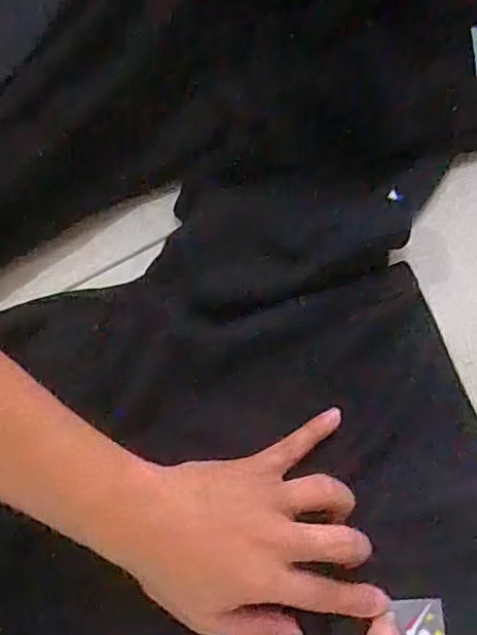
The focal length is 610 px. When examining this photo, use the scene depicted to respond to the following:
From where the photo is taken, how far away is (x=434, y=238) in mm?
415

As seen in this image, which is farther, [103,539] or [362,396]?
[362,396]

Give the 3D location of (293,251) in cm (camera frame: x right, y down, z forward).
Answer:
(3.8, -4.5, 41.8)

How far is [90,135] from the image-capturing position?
1.317 feet

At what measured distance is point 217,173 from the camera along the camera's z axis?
1.421 ft

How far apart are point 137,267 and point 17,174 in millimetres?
98

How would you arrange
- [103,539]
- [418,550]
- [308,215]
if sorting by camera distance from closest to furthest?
[103,539] → [418,550] → [308,215]

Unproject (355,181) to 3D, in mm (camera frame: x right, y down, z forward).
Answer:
(80, -93, 419)

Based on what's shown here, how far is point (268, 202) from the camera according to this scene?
0.428 metres

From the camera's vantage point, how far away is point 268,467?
380 millimetres

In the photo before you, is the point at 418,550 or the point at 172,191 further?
the point at 172,191

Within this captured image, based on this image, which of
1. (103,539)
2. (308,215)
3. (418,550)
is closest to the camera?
(103,539)

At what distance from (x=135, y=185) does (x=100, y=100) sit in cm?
6.5

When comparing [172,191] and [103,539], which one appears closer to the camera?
[103,539]

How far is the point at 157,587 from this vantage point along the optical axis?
1.124ft

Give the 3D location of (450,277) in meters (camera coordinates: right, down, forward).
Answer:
(0.146, -0.027, 0.417)

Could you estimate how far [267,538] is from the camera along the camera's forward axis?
13.60 inches

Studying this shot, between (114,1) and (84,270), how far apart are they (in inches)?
6.82

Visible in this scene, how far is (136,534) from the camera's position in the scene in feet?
1.111

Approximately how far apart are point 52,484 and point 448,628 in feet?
0.841

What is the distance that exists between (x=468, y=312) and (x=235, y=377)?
0.166m

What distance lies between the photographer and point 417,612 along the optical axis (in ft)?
1.217

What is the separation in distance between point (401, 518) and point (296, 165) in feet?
0.810
